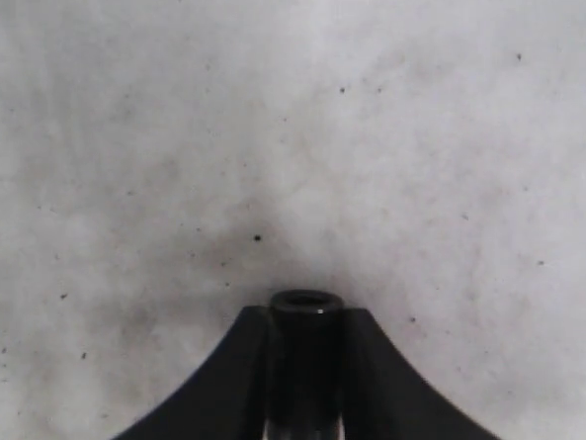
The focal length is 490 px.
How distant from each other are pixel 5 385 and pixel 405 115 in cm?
12.6

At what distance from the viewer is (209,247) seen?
0.128m

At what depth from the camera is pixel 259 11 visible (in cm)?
12.3

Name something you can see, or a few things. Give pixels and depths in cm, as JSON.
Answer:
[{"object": "black sleeve", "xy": [304, 375], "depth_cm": 10.7}]

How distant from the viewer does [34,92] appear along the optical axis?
12.4cm

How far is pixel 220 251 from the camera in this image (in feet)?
0.422

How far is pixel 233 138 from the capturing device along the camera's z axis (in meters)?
0.126

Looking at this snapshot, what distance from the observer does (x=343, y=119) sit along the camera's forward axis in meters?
0.126

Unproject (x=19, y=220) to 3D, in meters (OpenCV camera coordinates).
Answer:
(-0.070, 0.000, 0.127)

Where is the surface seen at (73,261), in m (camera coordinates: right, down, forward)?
(-0.057, 0.011, 0.128)

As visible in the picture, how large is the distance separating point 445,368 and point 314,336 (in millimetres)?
46

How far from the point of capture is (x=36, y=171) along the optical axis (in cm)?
12.6

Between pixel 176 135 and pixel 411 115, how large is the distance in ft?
0.200

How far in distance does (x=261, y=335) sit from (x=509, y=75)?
91 mm

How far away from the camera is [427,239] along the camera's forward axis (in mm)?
129
